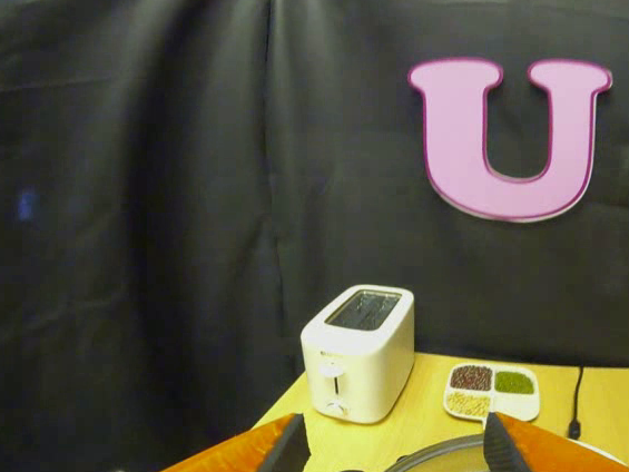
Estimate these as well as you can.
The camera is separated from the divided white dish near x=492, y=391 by 45 centimeters.
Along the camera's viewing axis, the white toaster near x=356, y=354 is 41 centimeters out.
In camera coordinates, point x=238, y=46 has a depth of 62 centimeters.
